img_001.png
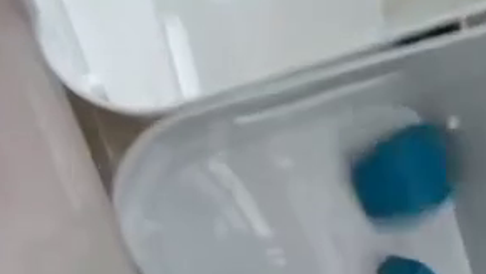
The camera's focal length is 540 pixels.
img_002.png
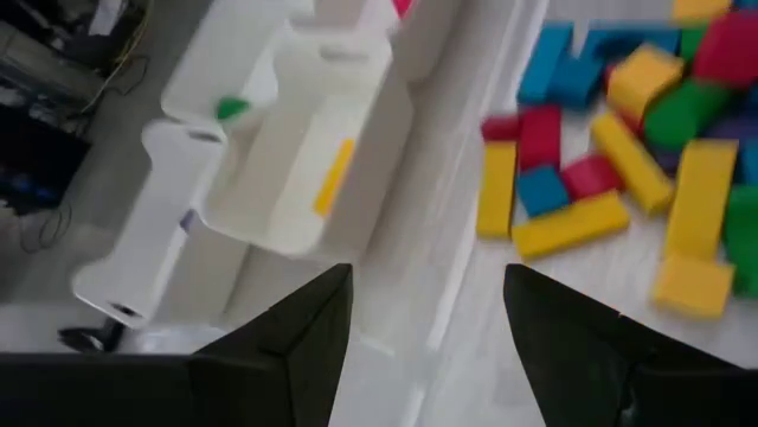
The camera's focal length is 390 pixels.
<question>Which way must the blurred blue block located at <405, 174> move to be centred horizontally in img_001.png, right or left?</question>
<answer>left</answer>
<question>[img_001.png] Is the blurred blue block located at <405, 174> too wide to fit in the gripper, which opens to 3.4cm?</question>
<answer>yes</answer>
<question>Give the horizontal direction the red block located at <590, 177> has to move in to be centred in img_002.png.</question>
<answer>left</answer>
